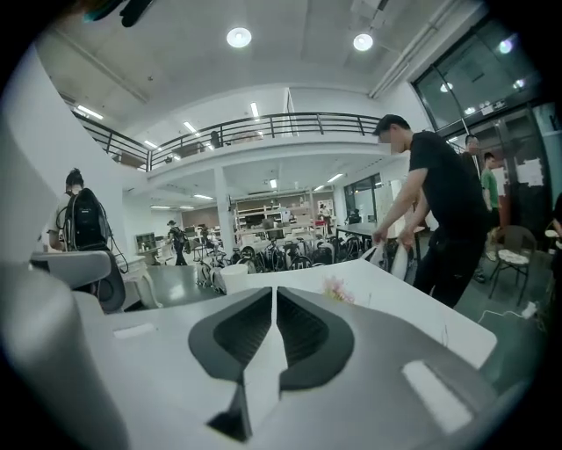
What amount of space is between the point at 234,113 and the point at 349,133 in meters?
4.49

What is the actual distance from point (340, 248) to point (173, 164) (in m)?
4.35

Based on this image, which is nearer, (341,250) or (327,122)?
(341,250)

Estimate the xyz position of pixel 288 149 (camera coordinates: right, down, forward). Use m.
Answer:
(0.203, -1.623, 2.796)

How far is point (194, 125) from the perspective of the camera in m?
4.48

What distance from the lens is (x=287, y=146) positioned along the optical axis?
2779 millimetres

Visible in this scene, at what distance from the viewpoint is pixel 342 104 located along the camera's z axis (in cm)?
294.0

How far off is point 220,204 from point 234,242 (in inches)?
35.73

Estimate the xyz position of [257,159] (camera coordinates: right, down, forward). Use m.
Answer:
(-0.488, -1.390, 2.805)

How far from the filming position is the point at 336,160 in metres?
3.36

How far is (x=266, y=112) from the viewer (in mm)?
4597

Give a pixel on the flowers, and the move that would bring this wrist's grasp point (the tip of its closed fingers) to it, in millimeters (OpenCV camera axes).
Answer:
(335,287), offset (161, 128, 219)

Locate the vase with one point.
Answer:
(233, 276)

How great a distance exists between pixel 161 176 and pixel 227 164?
202.5 centimetres

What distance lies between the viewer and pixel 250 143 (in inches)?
105.76

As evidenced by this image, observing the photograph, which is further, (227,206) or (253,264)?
(227,206)

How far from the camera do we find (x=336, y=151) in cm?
281.5

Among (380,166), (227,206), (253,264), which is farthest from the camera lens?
(380,166)

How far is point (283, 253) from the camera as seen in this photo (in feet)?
7.31
